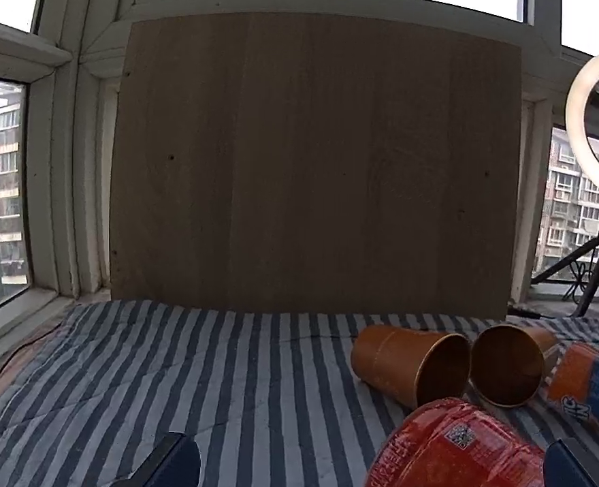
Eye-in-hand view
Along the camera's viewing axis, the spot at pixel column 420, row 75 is 20.2 in out.
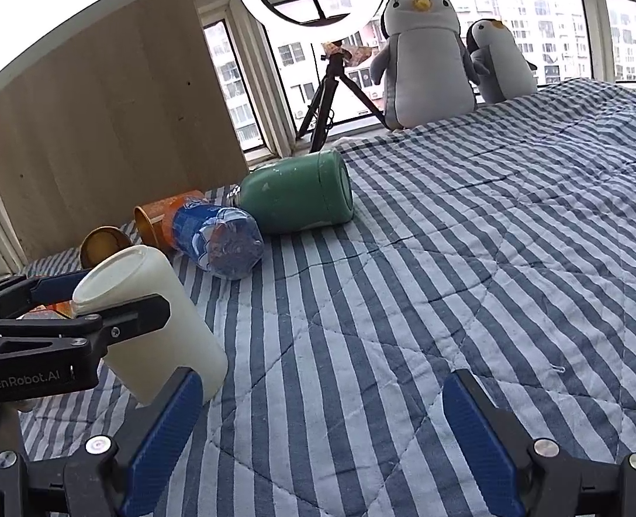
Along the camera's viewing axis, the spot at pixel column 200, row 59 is 20.9 in out.
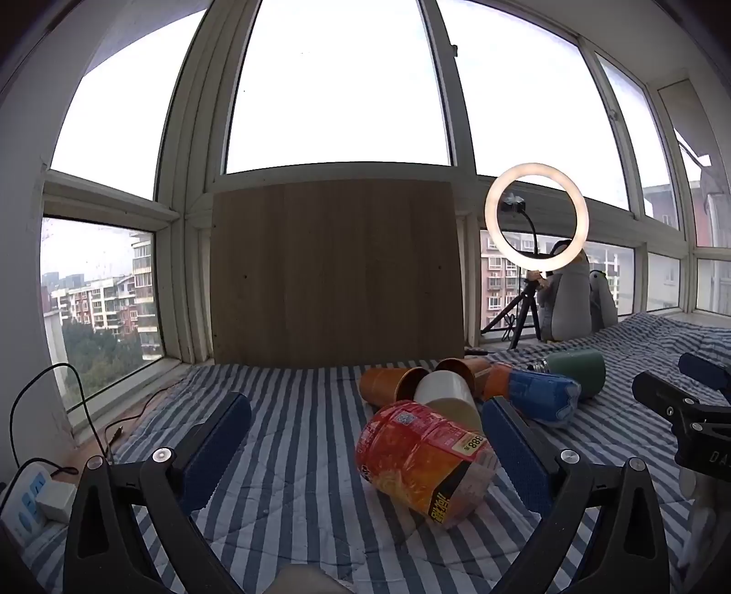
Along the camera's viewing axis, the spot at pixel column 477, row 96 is 24.6 in out.
